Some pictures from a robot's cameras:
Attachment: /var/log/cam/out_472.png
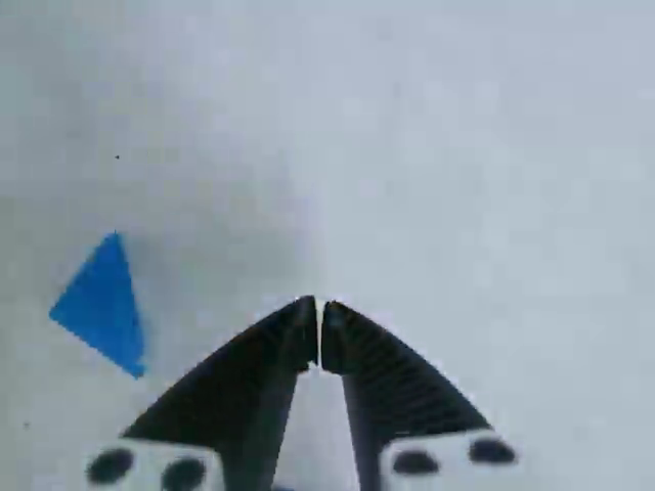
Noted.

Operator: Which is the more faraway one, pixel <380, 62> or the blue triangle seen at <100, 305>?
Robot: The farther one is the blue triangle seen at <100, 305>.
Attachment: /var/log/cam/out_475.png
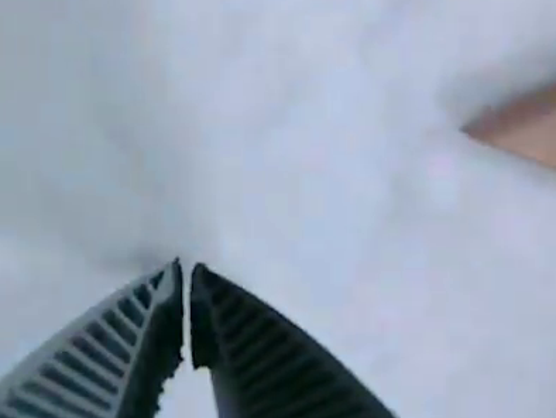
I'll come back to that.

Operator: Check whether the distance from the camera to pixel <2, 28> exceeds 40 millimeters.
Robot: Yes.
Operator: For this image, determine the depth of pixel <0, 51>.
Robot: The camera is 105 millimeters from pixel <0, 51>.
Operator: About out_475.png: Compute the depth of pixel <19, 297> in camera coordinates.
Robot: Close to 127 millimeters.
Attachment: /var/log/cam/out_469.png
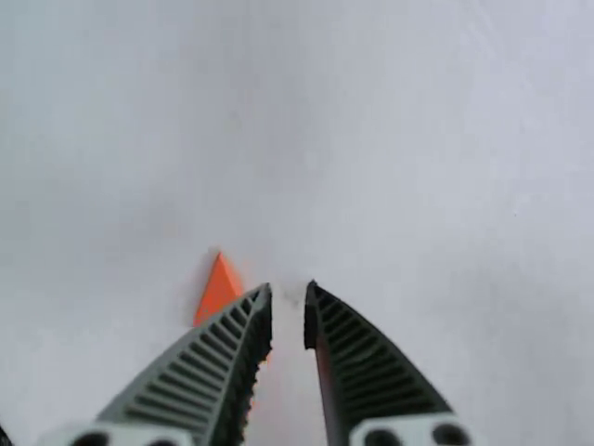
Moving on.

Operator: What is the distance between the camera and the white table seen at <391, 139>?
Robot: The depth is 182 millimeters.
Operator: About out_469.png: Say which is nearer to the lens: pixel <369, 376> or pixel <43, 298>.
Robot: Pixel <369, 376>, it seems.
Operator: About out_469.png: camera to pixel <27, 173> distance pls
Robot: Close to 194 millimeters.
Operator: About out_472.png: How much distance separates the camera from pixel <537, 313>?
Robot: It's about 136 millimeters away.
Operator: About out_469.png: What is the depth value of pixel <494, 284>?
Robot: I'd estimate 179 millimeters.
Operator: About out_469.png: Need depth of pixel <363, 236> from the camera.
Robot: Depth: 183 millimeters.
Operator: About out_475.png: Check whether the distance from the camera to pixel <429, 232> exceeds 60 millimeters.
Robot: Yes.
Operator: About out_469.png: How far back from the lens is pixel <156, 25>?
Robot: That's 188 millimeters.
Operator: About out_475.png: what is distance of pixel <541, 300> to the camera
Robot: The depth is 135 millimeters.
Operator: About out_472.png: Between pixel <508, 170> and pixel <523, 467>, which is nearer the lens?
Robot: Pixel <523, 467>, I think.
